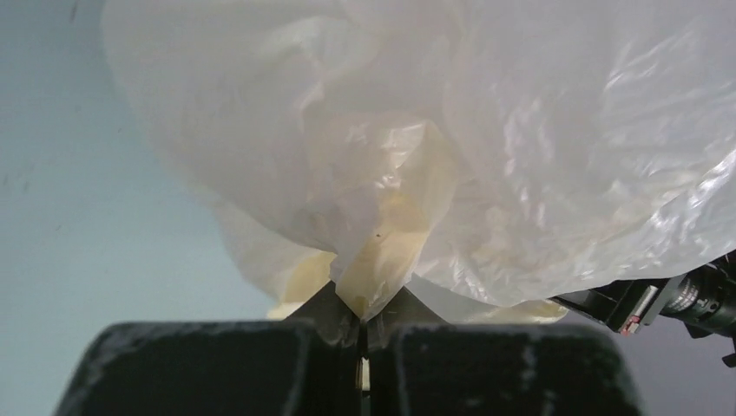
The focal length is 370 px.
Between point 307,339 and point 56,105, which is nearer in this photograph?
point 307,339

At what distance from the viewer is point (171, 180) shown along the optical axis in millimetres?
418

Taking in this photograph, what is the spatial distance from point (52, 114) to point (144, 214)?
12.1 centimetres

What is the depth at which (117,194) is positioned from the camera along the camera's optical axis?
1.240ft

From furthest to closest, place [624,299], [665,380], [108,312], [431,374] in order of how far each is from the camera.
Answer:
1. [665,380]
2. [108,312]
3. [624,299]
4. [431,374]

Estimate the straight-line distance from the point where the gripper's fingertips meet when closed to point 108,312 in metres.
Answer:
0.338

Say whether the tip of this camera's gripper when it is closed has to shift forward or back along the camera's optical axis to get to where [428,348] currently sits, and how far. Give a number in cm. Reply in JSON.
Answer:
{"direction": "back", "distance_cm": 11.7}

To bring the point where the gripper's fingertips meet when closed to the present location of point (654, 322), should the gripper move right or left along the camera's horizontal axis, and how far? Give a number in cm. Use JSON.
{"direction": "right", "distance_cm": 54.9}

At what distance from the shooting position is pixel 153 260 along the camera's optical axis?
0.393 meters

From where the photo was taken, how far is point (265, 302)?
48.3 cm

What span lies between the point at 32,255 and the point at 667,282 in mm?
537

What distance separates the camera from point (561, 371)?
31 millimetres

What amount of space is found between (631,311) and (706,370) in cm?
57.0

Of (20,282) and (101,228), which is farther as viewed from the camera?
(101,228)

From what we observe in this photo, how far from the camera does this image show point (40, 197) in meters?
0.333

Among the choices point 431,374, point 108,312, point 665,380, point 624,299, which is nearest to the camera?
point 431,374

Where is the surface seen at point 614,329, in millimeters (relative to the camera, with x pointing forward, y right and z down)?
(312, 207, 102)

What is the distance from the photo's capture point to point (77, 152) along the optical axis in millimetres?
358

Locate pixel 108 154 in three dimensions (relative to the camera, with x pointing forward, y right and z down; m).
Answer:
(0.377, -0.266, -0.056)

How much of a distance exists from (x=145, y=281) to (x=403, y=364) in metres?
0.428

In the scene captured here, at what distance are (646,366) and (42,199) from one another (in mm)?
961

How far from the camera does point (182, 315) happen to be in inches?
16.02

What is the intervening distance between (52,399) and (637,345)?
89.7cm

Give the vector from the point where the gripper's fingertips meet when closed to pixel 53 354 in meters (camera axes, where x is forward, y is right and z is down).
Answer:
(0.175, -0.277, 0.110)

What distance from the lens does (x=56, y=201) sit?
34.2 cm

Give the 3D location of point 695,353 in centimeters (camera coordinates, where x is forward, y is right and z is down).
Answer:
(67.6, 59.5, 26.3)
